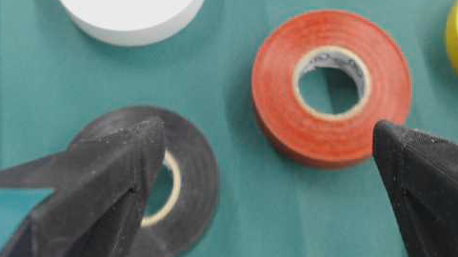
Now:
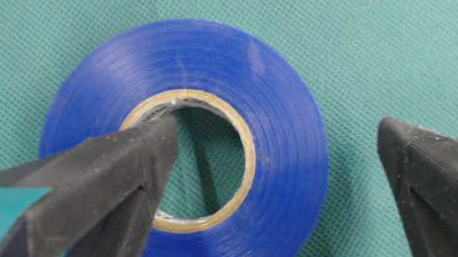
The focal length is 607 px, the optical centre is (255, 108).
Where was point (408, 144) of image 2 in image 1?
on the gripper
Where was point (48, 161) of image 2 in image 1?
on the gripper
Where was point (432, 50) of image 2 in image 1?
out of view
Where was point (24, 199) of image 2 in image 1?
on the gripper
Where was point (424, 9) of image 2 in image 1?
out of view
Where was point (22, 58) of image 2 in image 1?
out of view
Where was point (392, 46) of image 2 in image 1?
out of view
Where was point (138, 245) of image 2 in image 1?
on the gripper
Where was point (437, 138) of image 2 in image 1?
on the gripper
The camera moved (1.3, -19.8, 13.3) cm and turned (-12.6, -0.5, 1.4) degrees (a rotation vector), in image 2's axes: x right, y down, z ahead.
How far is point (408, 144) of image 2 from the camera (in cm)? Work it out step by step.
Same point in image 1: it moves with the camera, so can't triangulate
Depth by eye ≈ 13.6 cm
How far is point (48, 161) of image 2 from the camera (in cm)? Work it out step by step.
Same point in image 1: it moves with the camera, so can't triangulate
Depth by eye ≈ 12.5 cm
